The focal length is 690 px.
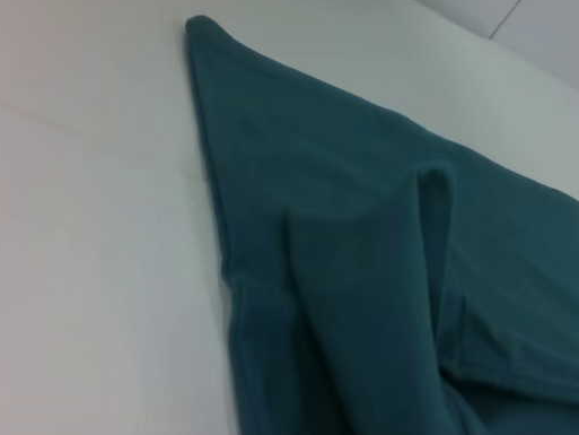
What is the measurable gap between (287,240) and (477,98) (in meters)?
0.430

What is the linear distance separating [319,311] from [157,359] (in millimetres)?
86

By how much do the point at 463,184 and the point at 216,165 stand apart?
227 millimetres

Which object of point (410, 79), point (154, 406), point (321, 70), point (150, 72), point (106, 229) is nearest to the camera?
point (154, 406)

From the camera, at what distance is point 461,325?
347 millimetres

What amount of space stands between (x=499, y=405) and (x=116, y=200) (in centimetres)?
19.7

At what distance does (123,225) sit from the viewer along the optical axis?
0.899 feet

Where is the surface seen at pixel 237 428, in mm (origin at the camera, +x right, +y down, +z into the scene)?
(-17, 71, 231)

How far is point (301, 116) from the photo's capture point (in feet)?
1.434

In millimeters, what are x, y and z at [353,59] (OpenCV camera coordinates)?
(54, -132, 578)

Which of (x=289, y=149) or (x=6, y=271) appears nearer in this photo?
(x=6, y=271)

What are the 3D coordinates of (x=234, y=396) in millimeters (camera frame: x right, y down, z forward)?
(-19, 62, 240)

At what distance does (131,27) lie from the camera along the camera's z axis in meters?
0.405

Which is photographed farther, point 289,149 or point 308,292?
point 289,149

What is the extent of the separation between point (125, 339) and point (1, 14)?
7.83 inches

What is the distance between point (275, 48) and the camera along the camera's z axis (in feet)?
1.645

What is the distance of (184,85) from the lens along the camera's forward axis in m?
0.390

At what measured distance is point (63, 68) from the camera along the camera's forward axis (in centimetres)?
33.6

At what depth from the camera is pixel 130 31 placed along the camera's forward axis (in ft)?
1.319

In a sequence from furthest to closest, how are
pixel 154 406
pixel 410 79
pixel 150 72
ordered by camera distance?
pixel 410 79
pixel 150 72
pixel 154 406

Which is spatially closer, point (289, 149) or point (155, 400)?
point (155, 400)

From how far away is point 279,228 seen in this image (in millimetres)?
330
